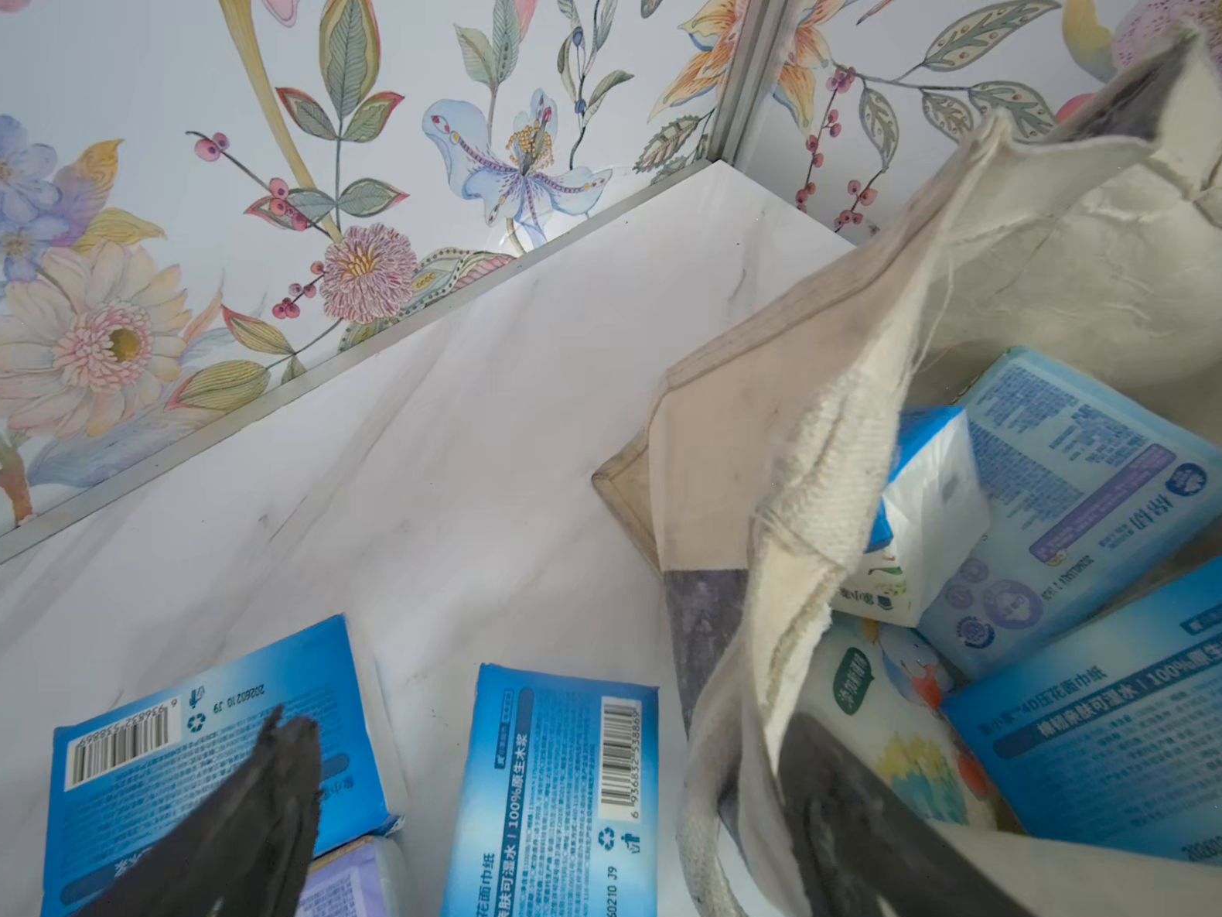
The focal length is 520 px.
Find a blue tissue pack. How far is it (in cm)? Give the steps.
Location: (557, 817)
Endpoints: (462, 796), (657, 799)
Span in the image = sqrt((657 - 462)^2 + (799 - 796)^2) = 195 px
Physical span: about 8.7 cm
Depth = focal length * physical span / span in the image = 520 * 8.7 / 195 = 23.2 cm
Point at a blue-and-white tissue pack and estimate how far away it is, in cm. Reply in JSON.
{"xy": [1104, 485], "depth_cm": 22.4}
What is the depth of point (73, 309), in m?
0.321
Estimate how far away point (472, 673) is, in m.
0.319
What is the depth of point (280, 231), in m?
0.377
